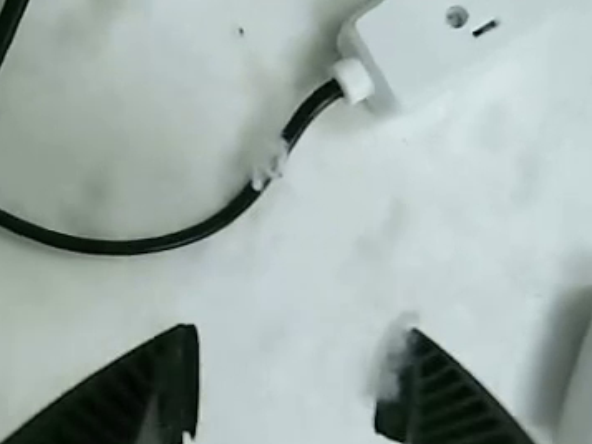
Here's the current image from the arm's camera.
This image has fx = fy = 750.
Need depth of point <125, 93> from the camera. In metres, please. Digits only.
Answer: 0.195
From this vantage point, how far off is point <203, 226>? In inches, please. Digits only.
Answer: 7.5
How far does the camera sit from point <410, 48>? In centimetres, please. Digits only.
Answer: 19.0
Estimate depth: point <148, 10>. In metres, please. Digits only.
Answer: 0.199
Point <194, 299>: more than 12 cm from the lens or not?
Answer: yes
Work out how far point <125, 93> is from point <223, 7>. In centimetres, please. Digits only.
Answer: 3.5
